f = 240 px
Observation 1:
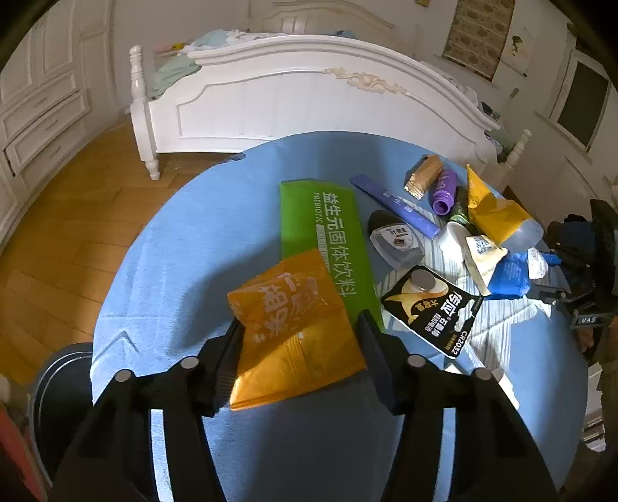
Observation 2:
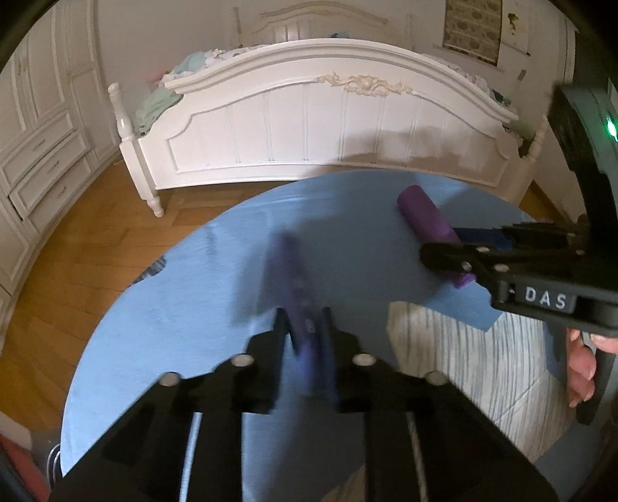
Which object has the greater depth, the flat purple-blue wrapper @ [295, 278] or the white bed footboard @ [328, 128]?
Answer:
The white bed footboard
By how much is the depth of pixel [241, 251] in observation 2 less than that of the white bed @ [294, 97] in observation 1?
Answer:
616 millimetres
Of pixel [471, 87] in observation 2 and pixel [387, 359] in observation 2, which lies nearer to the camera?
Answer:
Pixel [387, 359] in observation 2
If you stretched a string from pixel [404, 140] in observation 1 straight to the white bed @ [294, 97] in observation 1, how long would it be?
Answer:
Approximately 512 millimetres
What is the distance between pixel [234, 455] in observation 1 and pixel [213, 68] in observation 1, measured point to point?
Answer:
Approximately 1031 millimetres
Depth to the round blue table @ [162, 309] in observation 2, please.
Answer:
Approximately 130 millimetres
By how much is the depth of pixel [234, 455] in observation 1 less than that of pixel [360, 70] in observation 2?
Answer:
505 millimetres
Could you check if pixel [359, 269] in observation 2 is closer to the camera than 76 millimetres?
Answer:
No
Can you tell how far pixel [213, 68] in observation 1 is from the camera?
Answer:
Approximately 642 millimetres
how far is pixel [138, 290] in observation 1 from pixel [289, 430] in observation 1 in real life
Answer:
Approximately 114 millimetres
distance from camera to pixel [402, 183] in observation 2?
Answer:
Approximately 213 millimetres
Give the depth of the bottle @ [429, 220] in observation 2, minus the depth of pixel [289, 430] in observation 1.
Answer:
70 millimetres
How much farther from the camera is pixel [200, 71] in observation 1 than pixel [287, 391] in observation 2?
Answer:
536 millimetres
